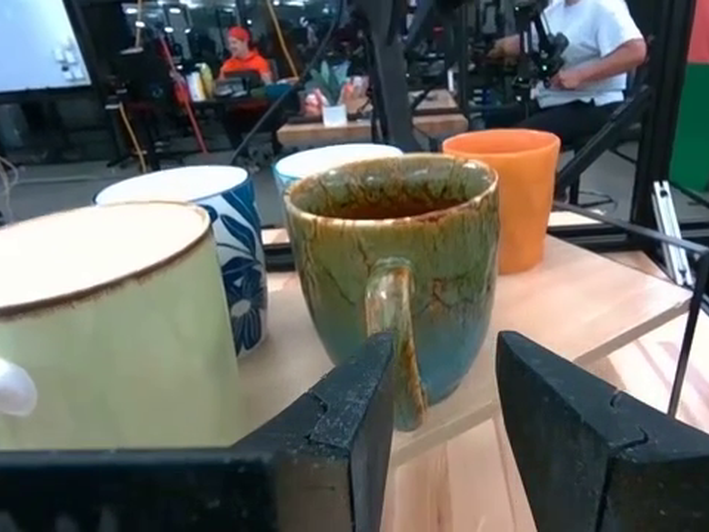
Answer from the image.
how much sideways and how much vertical for the gripper to target the cream mug at <80, 359>
(A) 10.5 centimeters right and 1.7 centimeters down
(B) 10.5 centimeters left and 1.7 centimeters down

B

to reach the white patterned mug at <214, 186> do the jaws go right?
(A) No
(B) Yes

A

By how much should the gripper move forward to bring its tips level with the white patterned mug at <214, 186>?
(A) 16.1 centimeters
(B) 10.2 centimeters
(C) 25.4 centimeters
(D) 6.4 centimeters

A

How far is the cream mug at <80, 359> from where the picture was taken?
(A) 14.0 centimeters
(B) 28.1 centimeters
(C) 7.0 centimeters

A

